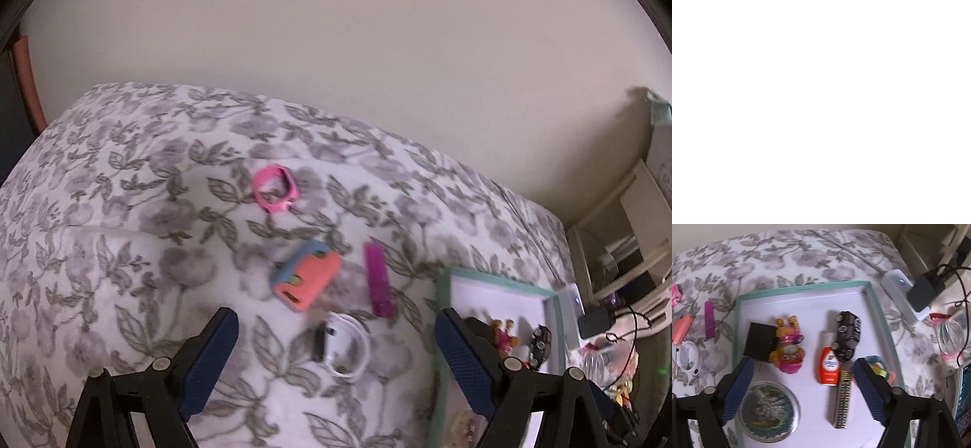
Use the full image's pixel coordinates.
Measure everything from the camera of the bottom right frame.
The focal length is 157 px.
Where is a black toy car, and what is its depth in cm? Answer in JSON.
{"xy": [847, 335], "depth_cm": 20.3}
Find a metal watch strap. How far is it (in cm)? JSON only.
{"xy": [842, 399], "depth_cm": 17.6}
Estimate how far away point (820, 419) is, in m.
0.18
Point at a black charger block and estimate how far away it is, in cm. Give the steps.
Location: (760, 342)
Opposite edges: (757, 360), (766, 324)
Apparent size = √((766 − 757)² + (360 − 324)²) = 37 px
Actual size ≈ 5.2 cm
Distance from the camera = focal length × actual size ÷ apparent size = 157 × 5.2 ÷ 37 = 22.1 cm
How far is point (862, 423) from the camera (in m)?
0.17
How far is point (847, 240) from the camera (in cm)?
36.2
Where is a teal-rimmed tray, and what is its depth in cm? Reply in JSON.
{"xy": [883, 325], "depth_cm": 22.7}
